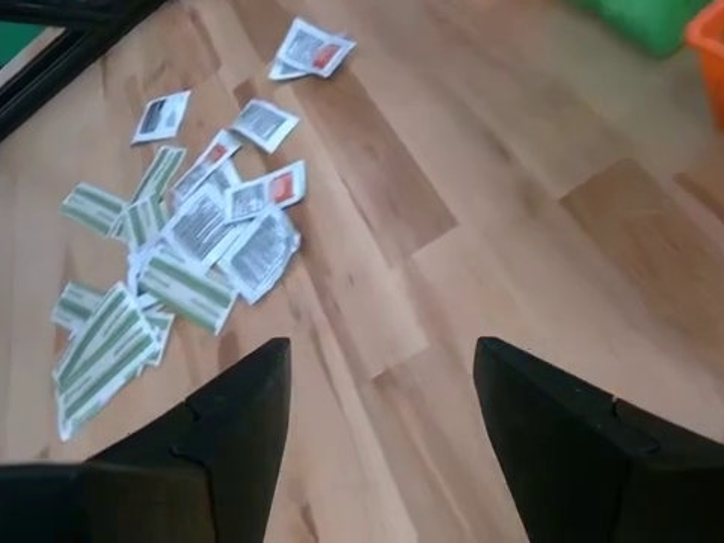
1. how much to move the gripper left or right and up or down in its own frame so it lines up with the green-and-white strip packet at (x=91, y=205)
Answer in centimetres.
Move the gripper 23.4 cm left and 4.2 cm down.
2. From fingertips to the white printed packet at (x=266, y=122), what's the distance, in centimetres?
28.7 cm away.
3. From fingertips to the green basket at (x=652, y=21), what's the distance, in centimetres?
21.4 cm away.
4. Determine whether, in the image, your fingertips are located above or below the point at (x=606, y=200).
The fingertips appear below the point at (x=606, y=200) in the image.
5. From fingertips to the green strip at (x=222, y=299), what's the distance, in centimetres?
22.0 cm away.
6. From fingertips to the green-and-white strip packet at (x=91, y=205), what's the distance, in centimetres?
40.4 cm away.
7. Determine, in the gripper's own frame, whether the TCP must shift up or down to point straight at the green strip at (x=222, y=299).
For pointing at the green strip at (x=222, y=299), the required vertical shift in the end effector's frame is down.
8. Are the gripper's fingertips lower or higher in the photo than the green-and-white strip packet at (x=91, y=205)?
In the photo, the gripper's fingertips appear lower than the green-and-white strip packet at (x=91, y=205).
